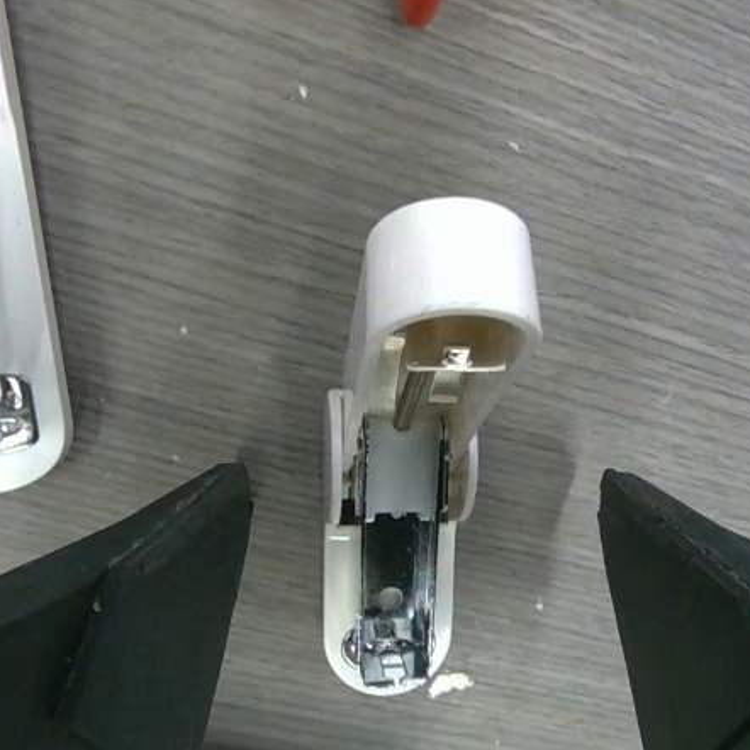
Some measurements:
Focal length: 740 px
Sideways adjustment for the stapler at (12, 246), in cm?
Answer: Left: 7.2 centimeters.
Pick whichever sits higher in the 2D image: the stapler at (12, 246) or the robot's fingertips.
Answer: The stapler at (12, 246).
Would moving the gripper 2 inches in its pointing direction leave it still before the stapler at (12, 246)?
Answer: No.
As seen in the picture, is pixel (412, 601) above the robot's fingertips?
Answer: No.
